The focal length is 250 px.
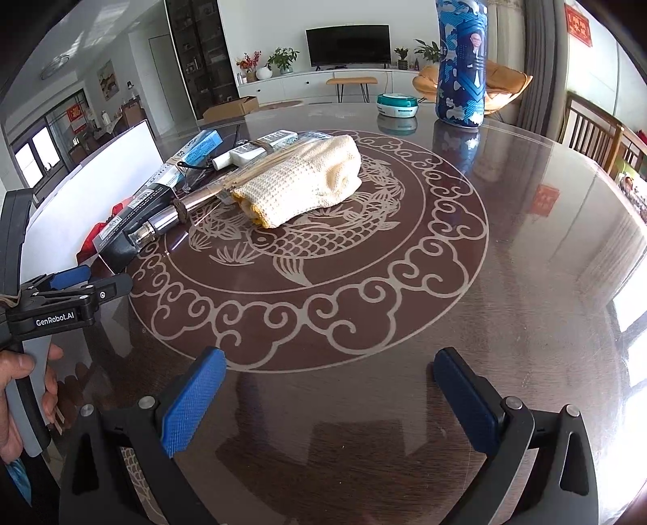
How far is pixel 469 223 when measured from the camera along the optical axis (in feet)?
0.571

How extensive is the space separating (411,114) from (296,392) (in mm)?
432

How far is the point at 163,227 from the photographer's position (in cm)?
19.5

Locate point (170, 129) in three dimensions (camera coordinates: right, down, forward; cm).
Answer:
(-294.1, -276.0, 332.3)

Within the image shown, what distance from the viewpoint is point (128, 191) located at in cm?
29.6

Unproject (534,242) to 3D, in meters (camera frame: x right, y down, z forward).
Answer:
(0.175, -0.029, 0.155)

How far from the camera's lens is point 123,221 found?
0.595ft

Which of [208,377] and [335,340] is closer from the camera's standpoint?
[208,377]

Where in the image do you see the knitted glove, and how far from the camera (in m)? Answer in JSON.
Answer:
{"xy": [307, 181], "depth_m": 0.175}

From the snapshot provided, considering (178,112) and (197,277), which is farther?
(178,112)

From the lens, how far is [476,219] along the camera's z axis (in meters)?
0.176

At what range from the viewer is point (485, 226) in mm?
170

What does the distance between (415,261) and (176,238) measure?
0.680ft

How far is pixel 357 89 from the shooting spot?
2.021 metres

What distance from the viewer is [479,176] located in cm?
21.8

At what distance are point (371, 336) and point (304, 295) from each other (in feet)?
0.155

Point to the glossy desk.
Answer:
[557,282]

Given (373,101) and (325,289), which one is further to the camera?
(373,101)

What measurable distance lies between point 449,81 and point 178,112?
501.9 centimetres
